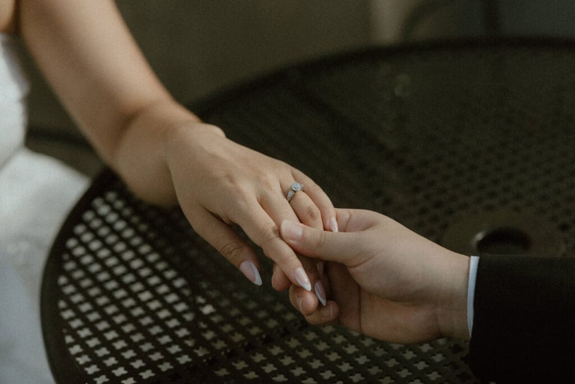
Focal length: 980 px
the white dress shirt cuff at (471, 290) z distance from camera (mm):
803
